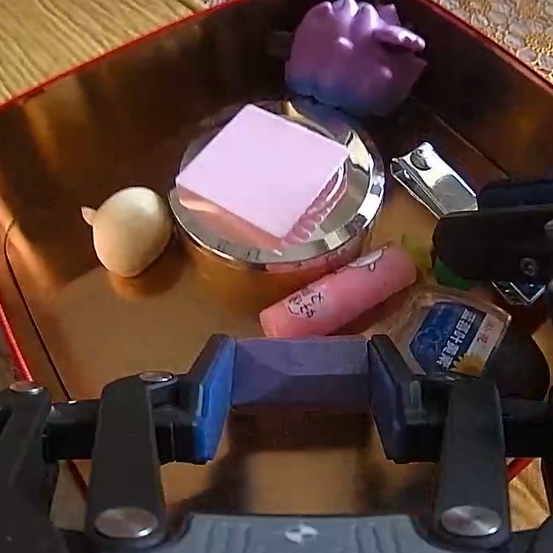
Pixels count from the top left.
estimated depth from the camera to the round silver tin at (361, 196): 19.5 centimetres
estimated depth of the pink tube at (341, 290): 18.3 centimetres
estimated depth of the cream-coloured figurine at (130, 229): 19.4 centimetres
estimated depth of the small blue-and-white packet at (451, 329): 17.2 centimetres
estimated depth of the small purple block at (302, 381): 14.4 centimetres
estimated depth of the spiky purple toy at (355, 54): 20.7 centimetres
